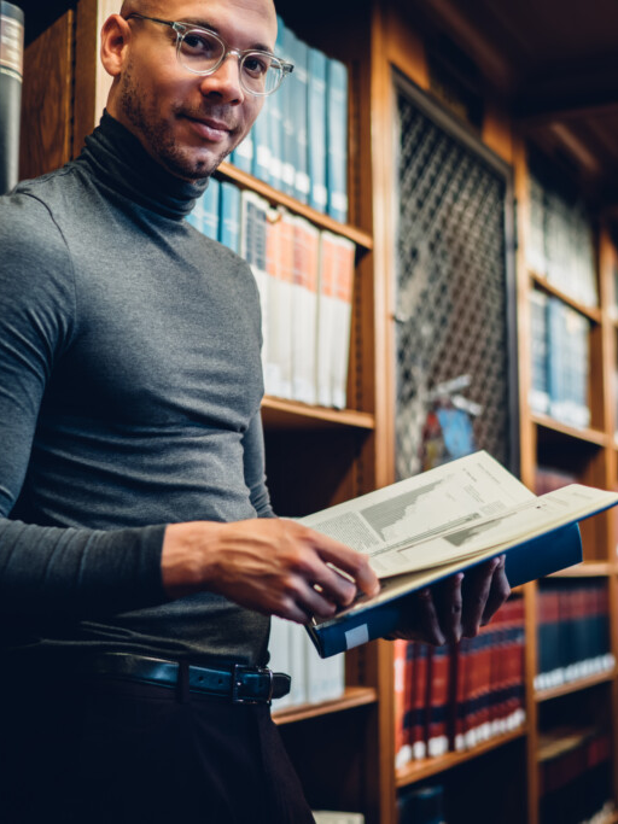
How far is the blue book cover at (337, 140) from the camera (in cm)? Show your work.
Opposite edges: (337, 60), (337, 219)
Physical size ~ 31.1 cm
Size in pixels = 219 - 60 = 159 px
Focal length ~ 980 px
Distance from the camera = focal length * physical size / size in pixels = 980 * 31.1 / 159 = 191.7 cm
